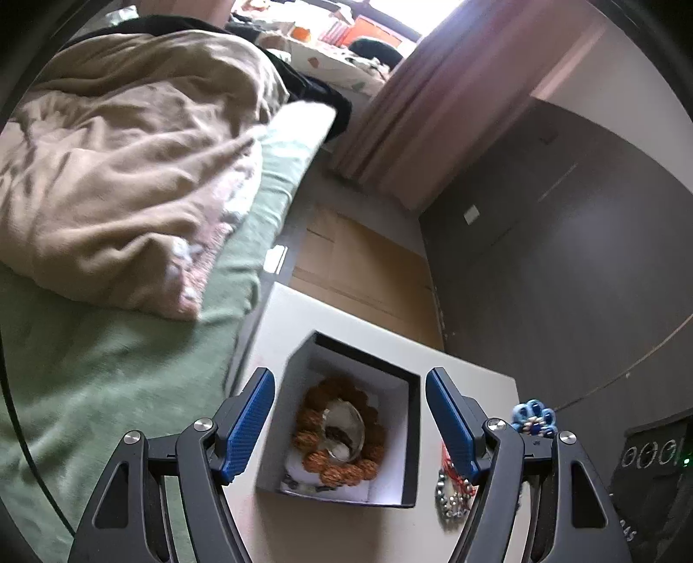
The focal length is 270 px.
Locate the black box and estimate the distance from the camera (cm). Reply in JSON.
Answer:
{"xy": [414, 438], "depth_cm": 18.1}

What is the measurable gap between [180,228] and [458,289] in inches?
43.81

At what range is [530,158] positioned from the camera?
885 mm

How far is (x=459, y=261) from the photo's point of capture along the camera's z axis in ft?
3.833

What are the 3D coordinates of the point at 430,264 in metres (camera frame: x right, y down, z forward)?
(0.436, -0.193, 1.367)

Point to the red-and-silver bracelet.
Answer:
[453, 492]

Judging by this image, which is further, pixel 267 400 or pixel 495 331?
pixel 495 331

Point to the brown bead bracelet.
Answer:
(336, 466)

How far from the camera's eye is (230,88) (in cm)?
29.1

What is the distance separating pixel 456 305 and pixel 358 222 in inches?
23.79

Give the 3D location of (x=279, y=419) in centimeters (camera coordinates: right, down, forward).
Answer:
(-4.9, 8.3, 16.9)

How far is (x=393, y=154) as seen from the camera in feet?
4.247

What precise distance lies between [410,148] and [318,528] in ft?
5.009

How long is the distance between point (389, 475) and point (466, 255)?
113.9 cm

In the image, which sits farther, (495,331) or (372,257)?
(372,257)

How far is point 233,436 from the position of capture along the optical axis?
0.070 meters

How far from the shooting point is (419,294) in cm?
118.9

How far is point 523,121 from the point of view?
3.117 ft

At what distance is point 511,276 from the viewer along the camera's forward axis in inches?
33.97

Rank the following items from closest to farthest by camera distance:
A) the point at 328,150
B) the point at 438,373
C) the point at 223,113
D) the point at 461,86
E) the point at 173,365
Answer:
1. the point at 438,373
2. the point at 173,365
3. the point at 223,113
4. the point at 461,86
5. the point at 328,150
